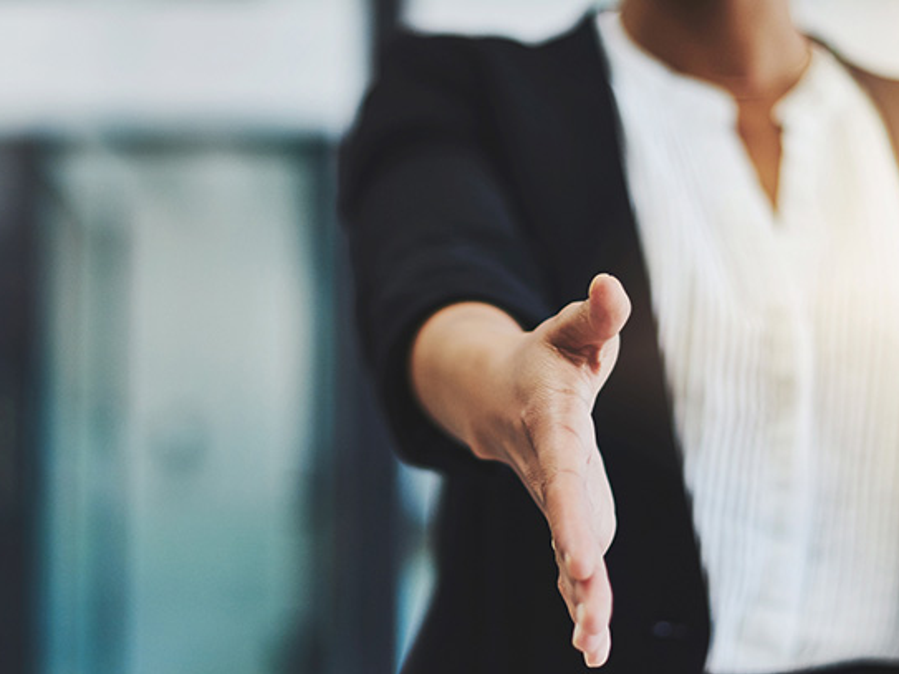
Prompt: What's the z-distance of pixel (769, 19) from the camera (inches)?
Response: 34.1 in

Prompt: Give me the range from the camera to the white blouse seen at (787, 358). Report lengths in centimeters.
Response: 77.6 cm

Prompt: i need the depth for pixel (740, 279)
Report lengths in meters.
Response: 0.779 m

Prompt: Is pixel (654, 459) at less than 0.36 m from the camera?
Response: No

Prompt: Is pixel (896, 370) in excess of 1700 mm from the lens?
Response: No

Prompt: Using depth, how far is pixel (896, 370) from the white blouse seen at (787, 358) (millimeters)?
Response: 94 mm

